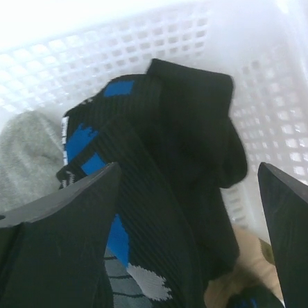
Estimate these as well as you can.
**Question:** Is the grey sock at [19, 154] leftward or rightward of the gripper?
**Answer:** left

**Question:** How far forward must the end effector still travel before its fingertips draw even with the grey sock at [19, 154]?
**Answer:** 4.7 cm

